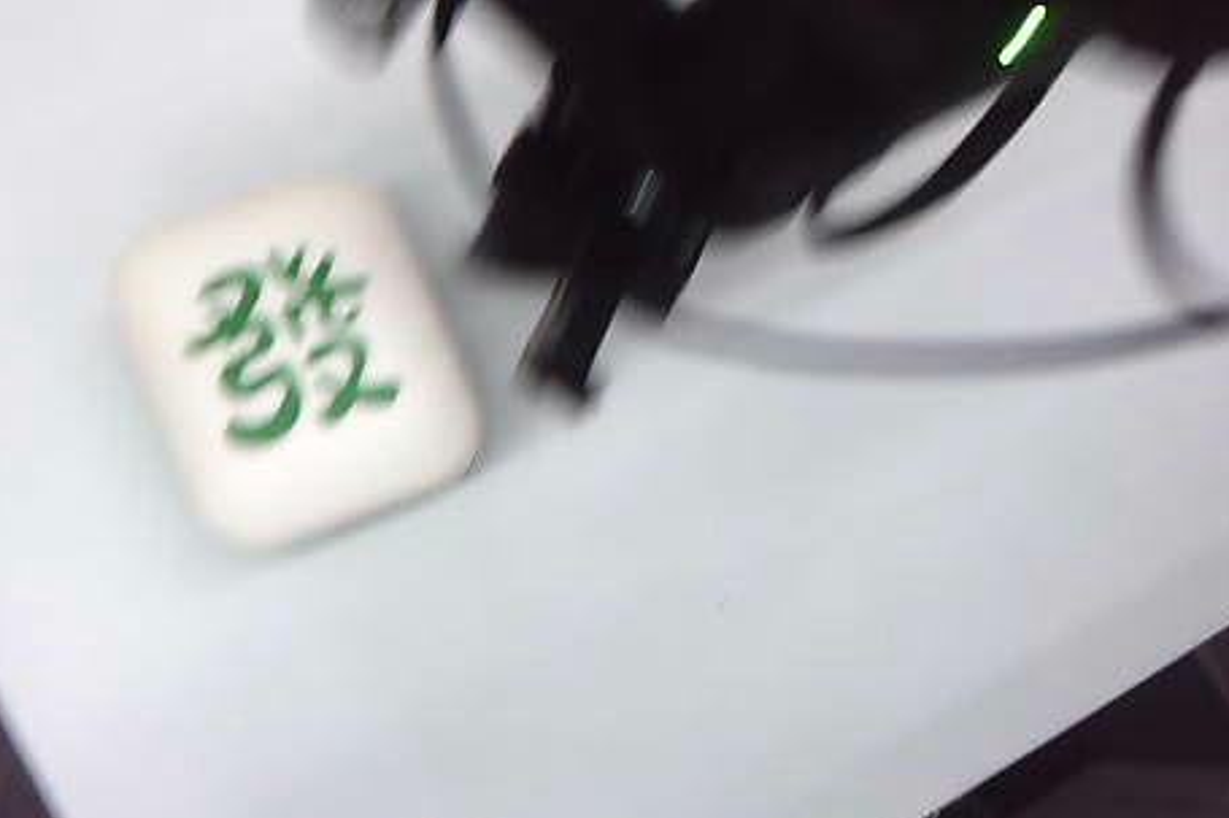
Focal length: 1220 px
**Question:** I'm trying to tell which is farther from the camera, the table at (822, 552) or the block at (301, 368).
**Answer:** The table

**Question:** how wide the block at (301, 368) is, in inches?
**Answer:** 3.3 inches

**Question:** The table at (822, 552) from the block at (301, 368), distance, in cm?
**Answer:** 18.5 centimeters

